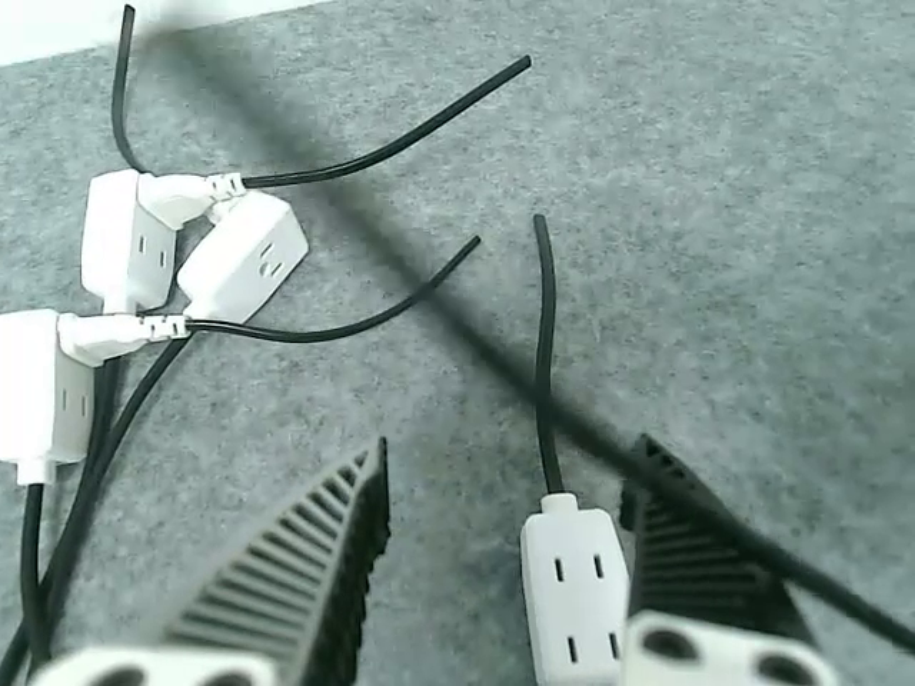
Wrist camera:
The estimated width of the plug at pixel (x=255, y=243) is 3.4 centimetres.
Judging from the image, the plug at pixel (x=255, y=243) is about 5.2 centimetres long.
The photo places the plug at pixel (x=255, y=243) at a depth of 24.1 centimetres.
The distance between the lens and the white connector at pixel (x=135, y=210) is 24.4 centimetres.
